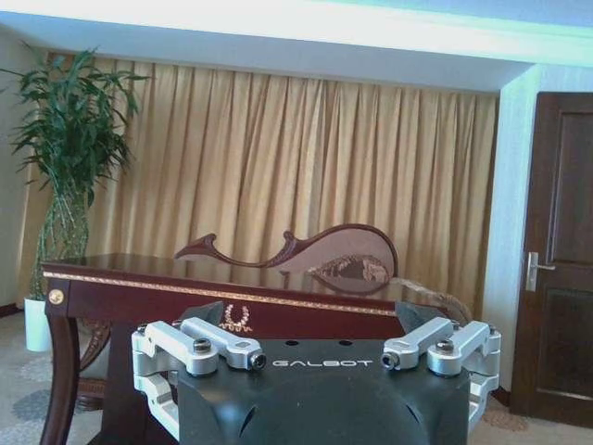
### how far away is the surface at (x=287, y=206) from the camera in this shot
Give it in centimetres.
318.1 centimetres

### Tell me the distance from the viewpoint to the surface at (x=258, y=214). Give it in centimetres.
319.5 centimetres

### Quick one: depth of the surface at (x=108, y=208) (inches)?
126.0 inches

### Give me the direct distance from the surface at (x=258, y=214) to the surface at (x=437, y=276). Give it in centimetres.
165.4 centimetres

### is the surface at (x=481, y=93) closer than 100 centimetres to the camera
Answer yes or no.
no

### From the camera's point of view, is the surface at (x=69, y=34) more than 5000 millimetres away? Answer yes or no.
no

